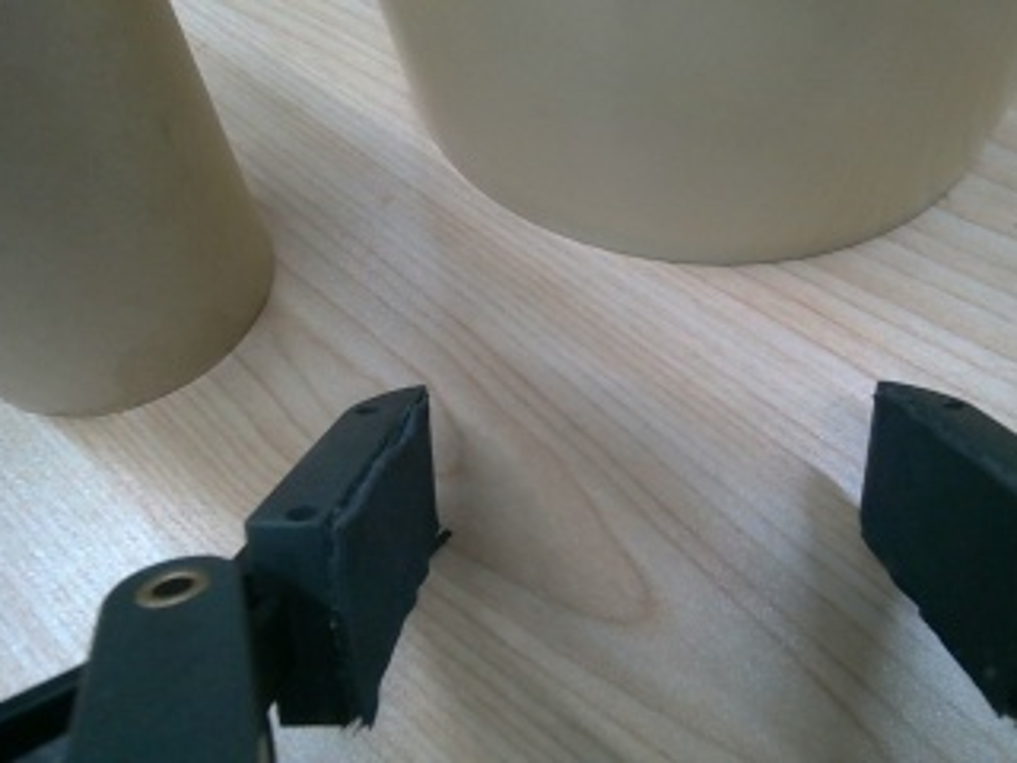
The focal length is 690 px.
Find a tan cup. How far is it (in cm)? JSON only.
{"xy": [700, 131], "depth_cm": 10.6}
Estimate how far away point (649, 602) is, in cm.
10.1
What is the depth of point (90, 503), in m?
0.11
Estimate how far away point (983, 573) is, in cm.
6.9
